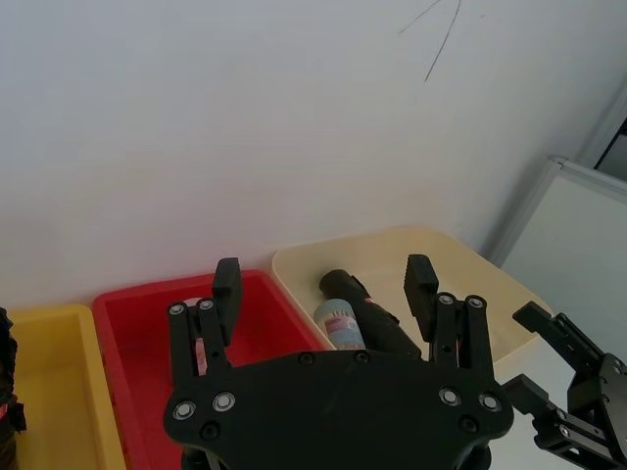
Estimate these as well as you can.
What's the distance to the spot at (399, 162) from the camera position?
1. 0.16 meters 2. 0.08 meters 3. 0.29 meters 4. 0.53 meters
Answer:
4
Can you tell how far the black roll seen at (363, 315) is from the camera?
1. 1.84 meters 2. 0.91 meters 3. 0.45 meters
Answer:
3
Which is further off, the spot at (269, 275) or the spot at (297, 31)?
1. the spot at (297, 31) 2. the spot at (269, 275)
Answer:
2
Tell me the depth offset from the spot at (553, 441) to the spot at (196, 164).
1. 0.14 meters 2. 0.09 meters
Answer:
1
What is the depth value of the spot at (228, 202)?
1. 0.19 meters 2. 0.40 meters
Answer:
2
Any idea how far the black roll seen at (363, 315) is from the spot at (553, 441)?
1. 0.07 meters 2. 0.13 meters 3. 0.25 meters 4. 0.03 meters
Answer:
3
how far the spot at (269, 275) from the spot at (441, 405)
1. 0.38 meters 2. 0.78 meters
Answer:
1
